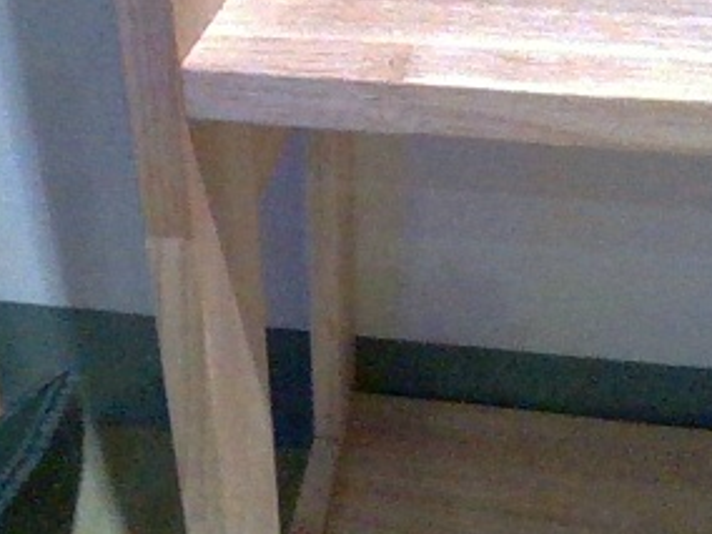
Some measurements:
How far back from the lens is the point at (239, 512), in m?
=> 0.416 m
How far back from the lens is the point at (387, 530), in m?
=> 0.667 m
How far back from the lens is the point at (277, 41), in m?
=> 0.297 m
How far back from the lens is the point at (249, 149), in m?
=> 0.356 m
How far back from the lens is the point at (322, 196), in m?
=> 0.624 m
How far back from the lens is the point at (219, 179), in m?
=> 0.329 m
